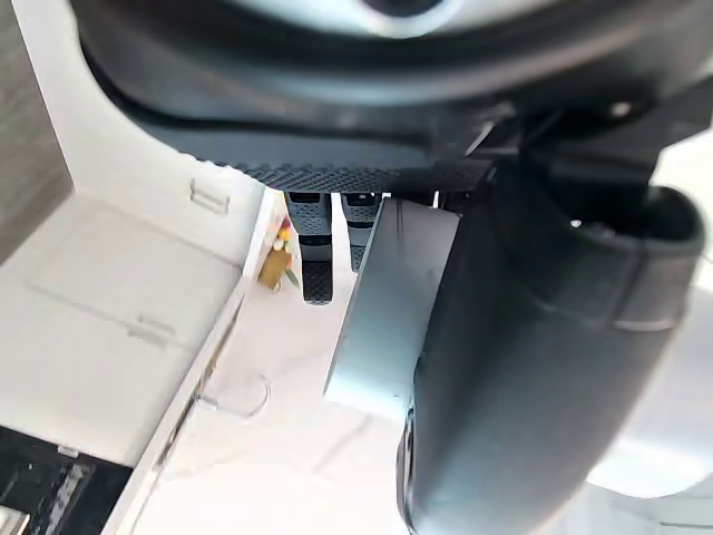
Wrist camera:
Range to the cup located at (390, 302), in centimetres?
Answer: 8.7
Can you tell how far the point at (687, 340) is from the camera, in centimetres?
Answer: 8.8
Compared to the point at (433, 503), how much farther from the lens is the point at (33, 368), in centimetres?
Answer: 94.0
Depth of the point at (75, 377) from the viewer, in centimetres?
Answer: 104.3
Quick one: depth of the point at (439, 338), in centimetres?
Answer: 6.7
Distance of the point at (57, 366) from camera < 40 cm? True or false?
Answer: False
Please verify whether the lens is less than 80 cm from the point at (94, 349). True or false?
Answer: False
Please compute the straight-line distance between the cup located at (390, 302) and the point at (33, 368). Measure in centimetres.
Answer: 142.0
